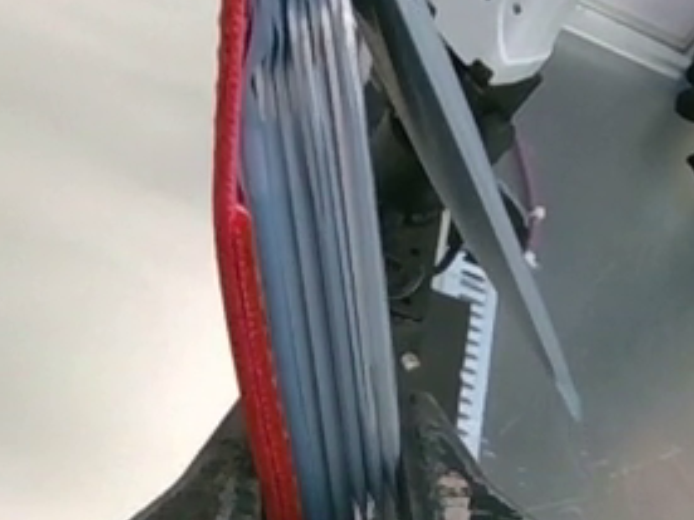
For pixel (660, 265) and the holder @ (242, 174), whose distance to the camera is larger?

Pixel (660, 265).

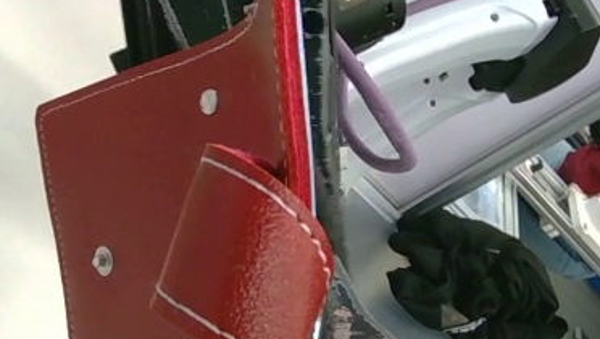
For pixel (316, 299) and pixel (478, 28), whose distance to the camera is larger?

Pixel (478, 28).

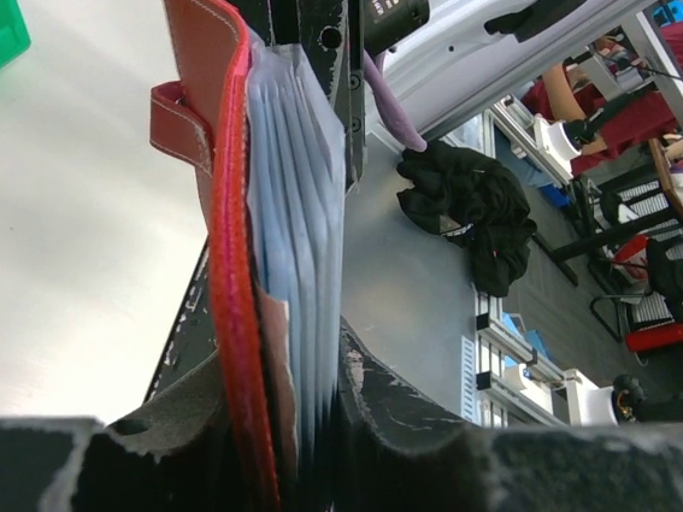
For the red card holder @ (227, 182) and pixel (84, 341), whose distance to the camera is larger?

Pixel (84, 341).

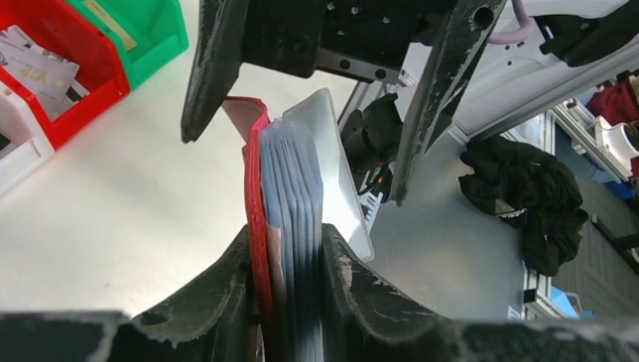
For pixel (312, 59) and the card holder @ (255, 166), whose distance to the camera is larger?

Pixel (312, 59).

